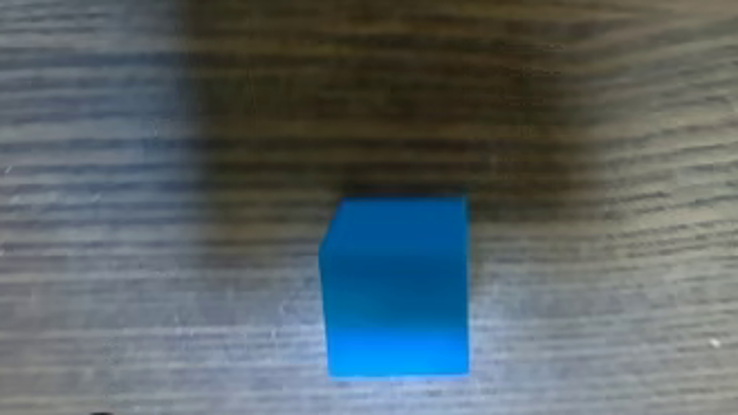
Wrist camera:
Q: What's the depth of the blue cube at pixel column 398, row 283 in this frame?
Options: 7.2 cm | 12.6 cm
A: 12.6 cm
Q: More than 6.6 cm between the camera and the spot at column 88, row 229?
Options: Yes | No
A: Yes
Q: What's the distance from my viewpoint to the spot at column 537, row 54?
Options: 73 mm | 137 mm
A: 137 mm
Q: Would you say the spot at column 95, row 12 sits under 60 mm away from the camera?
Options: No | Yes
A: No
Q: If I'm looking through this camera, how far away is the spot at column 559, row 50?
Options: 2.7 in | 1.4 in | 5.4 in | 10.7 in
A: 5.4 in
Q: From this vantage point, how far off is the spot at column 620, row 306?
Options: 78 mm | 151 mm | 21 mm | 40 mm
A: 151 mm
